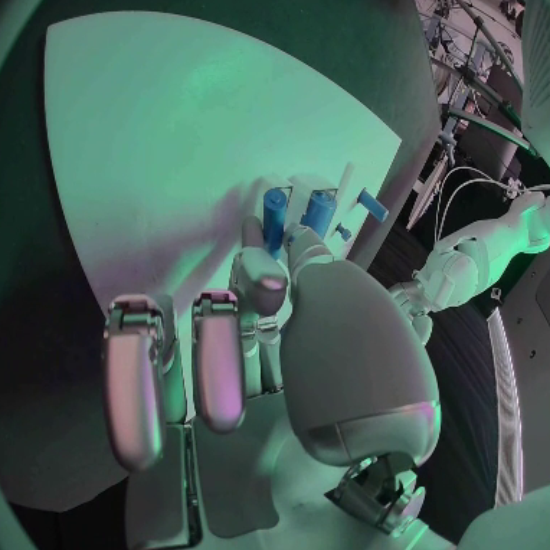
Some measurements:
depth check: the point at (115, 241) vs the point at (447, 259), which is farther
point at (447, 259)

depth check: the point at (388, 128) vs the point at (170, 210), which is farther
point at (388, 128)

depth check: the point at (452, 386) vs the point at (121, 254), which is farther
point at (452, 386)

